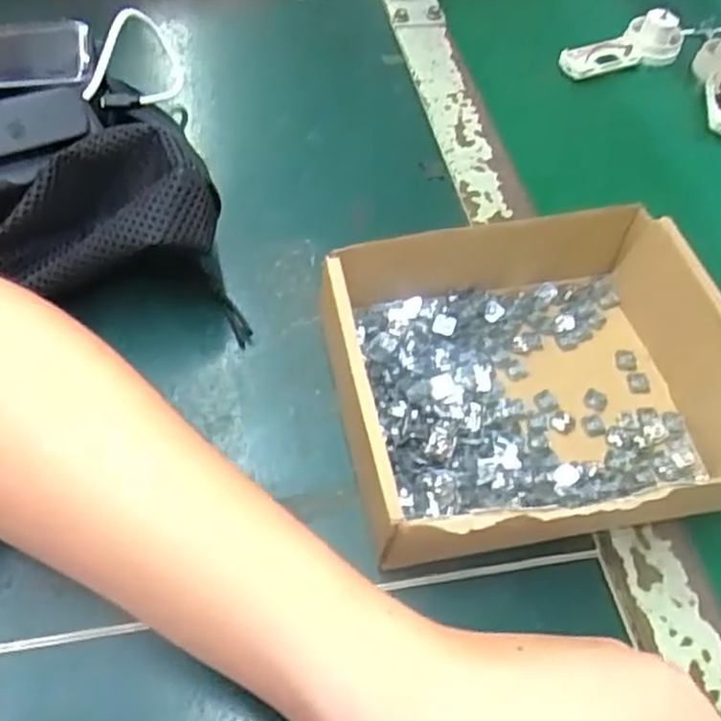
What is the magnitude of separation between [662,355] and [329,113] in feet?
0.818

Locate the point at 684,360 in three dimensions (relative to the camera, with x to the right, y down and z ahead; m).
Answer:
(0.151, 0.000, 0.351)

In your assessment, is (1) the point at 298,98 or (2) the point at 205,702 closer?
(2) the point at 205,702

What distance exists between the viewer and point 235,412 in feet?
1.107

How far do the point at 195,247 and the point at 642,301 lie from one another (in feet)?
0.717

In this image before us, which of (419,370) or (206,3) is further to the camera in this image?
(206,3)

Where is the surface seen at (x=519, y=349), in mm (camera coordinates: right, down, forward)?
(79, -5, 369)

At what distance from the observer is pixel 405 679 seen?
20.9 cm

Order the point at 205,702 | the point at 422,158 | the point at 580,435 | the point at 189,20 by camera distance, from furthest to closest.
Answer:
1. the point at 189,20
2. the point at 422,158
3. the point at 580,435
4. the point at 205,702

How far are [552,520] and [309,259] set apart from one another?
195 mm

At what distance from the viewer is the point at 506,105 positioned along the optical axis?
72.2 centimetres

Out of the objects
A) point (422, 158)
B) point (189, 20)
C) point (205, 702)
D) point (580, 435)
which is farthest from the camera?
point (189, 20)

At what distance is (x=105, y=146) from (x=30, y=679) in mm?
231

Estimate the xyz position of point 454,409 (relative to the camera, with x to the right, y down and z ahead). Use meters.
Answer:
(0.043, 0.022, 0.337)

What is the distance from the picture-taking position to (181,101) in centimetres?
44.7

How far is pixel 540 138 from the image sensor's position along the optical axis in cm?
75.8

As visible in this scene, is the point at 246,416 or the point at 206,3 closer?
the point at 246,416

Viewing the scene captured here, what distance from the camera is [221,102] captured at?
0.453 metres

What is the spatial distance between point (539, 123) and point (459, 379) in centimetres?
48.2

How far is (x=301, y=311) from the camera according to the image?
372 mm

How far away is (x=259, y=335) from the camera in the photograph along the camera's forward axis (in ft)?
1.182

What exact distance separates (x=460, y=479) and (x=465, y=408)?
3.7 cm

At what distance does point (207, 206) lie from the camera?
1.064ft
